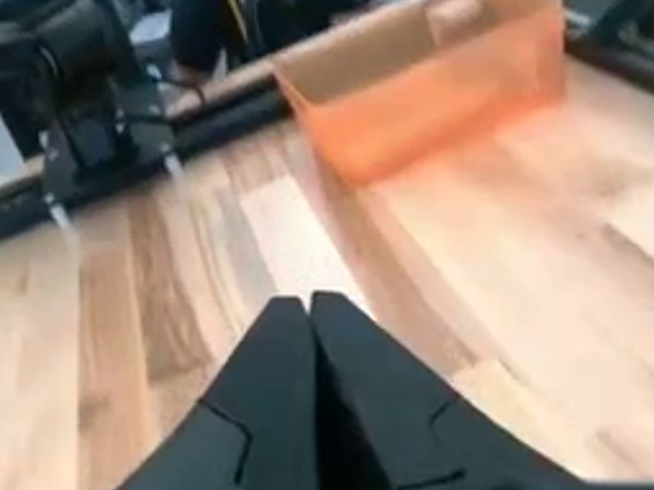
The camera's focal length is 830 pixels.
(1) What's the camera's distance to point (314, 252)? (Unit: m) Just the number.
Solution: 0.532
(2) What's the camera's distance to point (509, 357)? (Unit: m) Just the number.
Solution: 0.401
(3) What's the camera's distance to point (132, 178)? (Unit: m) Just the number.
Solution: 0.705
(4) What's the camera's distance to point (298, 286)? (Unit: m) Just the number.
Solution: 0.503
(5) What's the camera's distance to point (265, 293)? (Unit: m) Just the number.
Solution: 0.509
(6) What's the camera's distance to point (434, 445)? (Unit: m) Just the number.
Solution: 0.069
